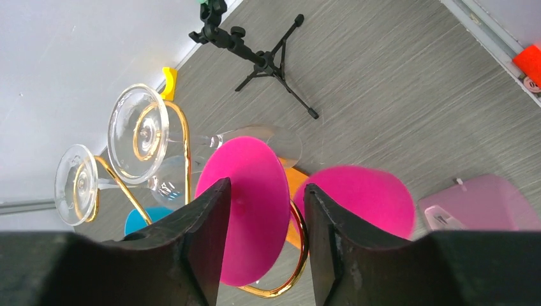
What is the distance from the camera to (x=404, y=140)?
1.364 feet

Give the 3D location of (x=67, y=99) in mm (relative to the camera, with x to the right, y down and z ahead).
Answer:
(-465, -123, 622)

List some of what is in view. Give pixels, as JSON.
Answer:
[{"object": "clear glass", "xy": [137, 134]}, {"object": "bowl", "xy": [364, 198]}]

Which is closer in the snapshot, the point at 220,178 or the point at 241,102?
the point at 220,178

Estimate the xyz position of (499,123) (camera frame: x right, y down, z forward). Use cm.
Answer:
(30.0, -3.9, 36.0)

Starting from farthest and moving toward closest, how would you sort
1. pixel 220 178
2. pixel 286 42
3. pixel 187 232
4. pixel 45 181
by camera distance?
pixel 45 181 → pixel 286 42 → pixel 220 178 → pixel 187 232

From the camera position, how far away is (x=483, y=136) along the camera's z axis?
0.369 meters

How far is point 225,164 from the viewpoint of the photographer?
15.1cm

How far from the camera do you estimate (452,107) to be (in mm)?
387

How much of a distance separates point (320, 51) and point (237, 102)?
19.5cm

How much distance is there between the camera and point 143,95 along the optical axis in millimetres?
191

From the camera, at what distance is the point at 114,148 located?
0.684 feet

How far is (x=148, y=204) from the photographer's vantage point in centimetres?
70.0

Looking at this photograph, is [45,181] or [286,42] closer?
[286,42]

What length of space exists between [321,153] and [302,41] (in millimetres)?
212

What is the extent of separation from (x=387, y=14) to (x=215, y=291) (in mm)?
479

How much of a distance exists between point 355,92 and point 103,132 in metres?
0.687

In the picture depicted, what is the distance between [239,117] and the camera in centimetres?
57.1
